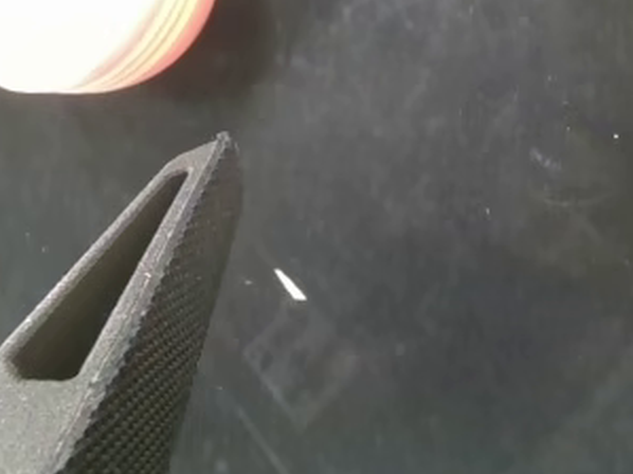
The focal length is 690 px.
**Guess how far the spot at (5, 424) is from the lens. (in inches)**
3.2 inches

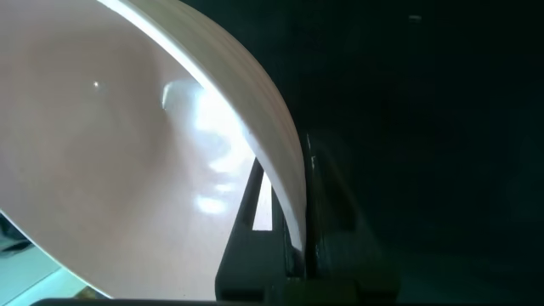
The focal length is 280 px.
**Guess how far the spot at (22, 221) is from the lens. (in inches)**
5.5 inches

